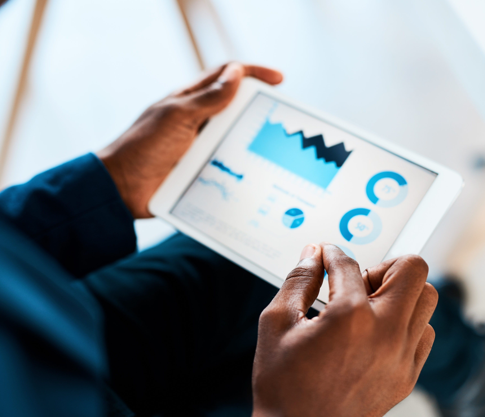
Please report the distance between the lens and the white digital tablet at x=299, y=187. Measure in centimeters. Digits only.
30.2
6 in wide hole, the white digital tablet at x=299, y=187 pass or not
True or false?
True.
